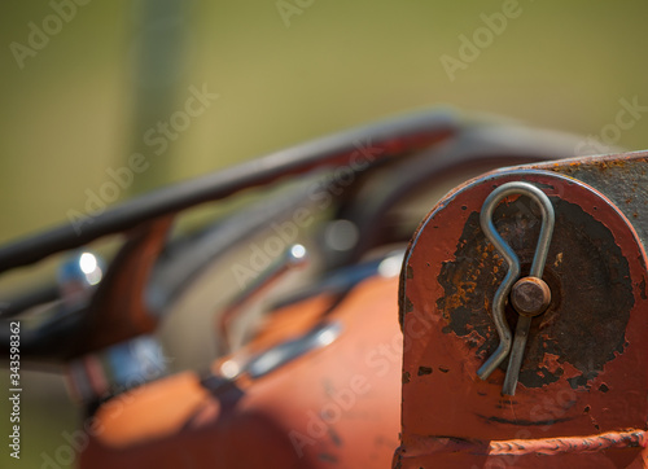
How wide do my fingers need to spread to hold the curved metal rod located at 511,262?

0.8 in.

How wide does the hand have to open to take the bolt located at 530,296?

0.5 in.

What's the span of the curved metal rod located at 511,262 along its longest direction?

2.8 in.

